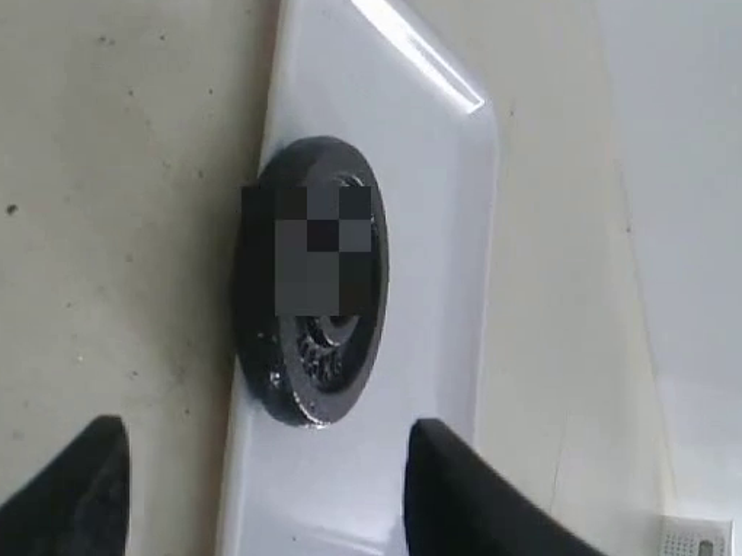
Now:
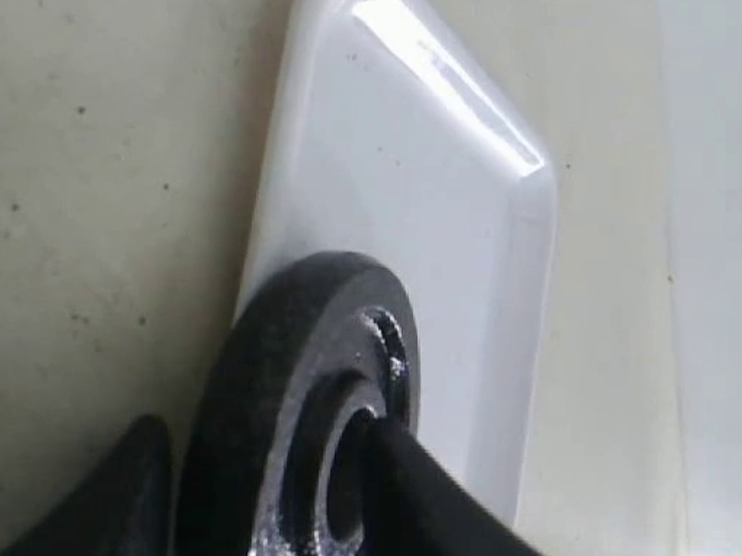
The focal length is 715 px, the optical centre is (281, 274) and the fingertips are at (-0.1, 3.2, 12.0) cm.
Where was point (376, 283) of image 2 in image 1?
[345, 156]
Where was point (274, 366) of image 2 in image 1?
[281, 202]
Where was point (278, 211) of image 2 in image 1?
[281, 110]
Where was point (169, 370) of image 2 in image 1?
[218, 209]
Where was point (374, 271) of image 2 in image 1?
[344, 148]
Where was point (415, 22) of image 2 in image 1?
out of view
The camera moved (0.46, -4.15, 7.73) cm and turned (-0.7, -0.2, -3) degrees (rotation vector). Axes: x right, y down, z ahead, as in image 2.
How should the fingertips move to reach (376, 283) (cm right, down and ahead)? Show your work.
In image 1: (345, 156)
Lens distortion: small
With the camera's turn undone = (345, 156) rotated by (0.7, 0.2, 3) degrees = (354, 151)
Disparity in y = 151 - 283 = -132 px
Pixels from centre = 151 - 274 = -123 px
Depth = (focal length × move down - pixels from centre × move ahead) / disparity = (715 × (-4.15) - (-123) × 7.73) / (-132) = (-2967.25 - (-950.79)) / (-132) = -2016.46 / (-132) = 15.3 cm
Right of the camera = (x - centre x) × depth / focal length = (376 - 281) × 15.3 / 715 = 2.0 cm
Down from the camera = (y - centre y) × depth / focal length = (283 - 274) × 15.3 / 715 = 0.2 cm
From the fingertips = (right, down, depth) - fingertips = (2.0, 0.2, 15.3) - (-0.1, 3.2, 12.0) = (2.1, -3.0, 3.3) cm
Between the fingers? no
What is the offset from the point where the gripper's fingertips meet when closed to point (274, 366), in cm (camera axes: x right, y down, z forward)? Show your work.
In image 1: (281, 202)
Lens distortion: small
With the camera's turn undone = (281, 202) rotated by (0.7, 0.2, 3) degrees = (287, 193)
Disparity in y = 193 - 366 = -173 px
Pixels from centre = 193 - 274 = -81 px
Depth = (focal length × move down - pixels from centre × move ahead) / disparity = (715 × (-4.15) - (-81) × 7.73) / (-173) = (-2967.25 - (-626.13)) / (-173) = -2341.12 / (-173) = 13.5 cm
Right of the camera = (x - centre x) × depth / focal length = (274 - 281) × 13.5 / 715 = -0.1 cm
Down from the camera = (y - centre y) × depth / focal length = (366 - 274) × 13.5 / 715 = 1.7 cm
From the fingertips = (right, down, depth) - fingertips = (-0.1, 1.7, 13.5) - (-0.1, 3.2, 12.0) = (0.0, -1.5, 1.5) cm
Between the fingers? no
